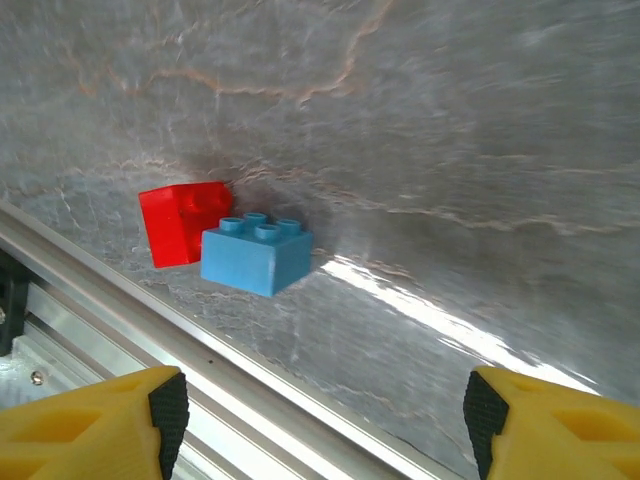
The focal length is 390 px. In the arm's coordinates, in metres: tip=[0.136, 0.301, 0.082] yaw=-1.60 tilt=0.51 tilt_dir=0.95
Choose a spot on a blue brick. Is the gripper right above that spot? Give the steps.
Blue brick: pixel (256, 256)
Where the gripper would land: (398, 298)
Gap right in the image ≈ -0.043 m
Gap up in the image ≈ 0.020 m
Image right, in the arm's axes = (cos(yaw), sin(yaw)) = (cos(-1.60), sin(-1.60)) = (-0.029, -1.000)
Image up, in the arm's axes = (-sin(yaw), cos(yaw)) = (1.000, -0.029)
Move = gap right × image right + gap up × image up = -0.043 × (-0.029, -1.000) + 0.020 × (1.000, -0.029) = (0.021, 0.042) m
Target = tip + move = (0.136, 0.301) + (0.021, 0.042) = (0.157, 0.343) m
Length of the move = √(0.021² + 0.042²) = 0.047 m
Lined up (within 0.02 m)? 0.047 ≥ 0.02, so no
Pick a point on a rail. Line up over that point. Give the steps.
Rail: pixel (150, 340)
Where the gripper would land: (398, 298)
Gap right in the image ≈ -0.137 m
Gap up in the image ≈ -0.043 m
Image right, in the arm's axes = (cos(yaw), sin(yaw)) = (cos(-1.60), sin(-1.60)) = (-0.029, -1.000)
Image up, in the arm's axes = (-sin(yaw), cos(yaw)) = (1.000, -0.029)
Move = gap right × image right + gap up × image up = -0.137 × (-0.029, -1.000) + (-0.043) × (1.000, -0.029) = (-0.039, 0.138) m
Target = tip + move = (0.136, 0.301) + (-0.039, 0.138) = (0.097, 0.439) m
Length of the move = √((-0.039)² + 0.138²) = 0.143 m
Lined up already (within 0.02 m)? 0.143 ≥ 0.02, so no
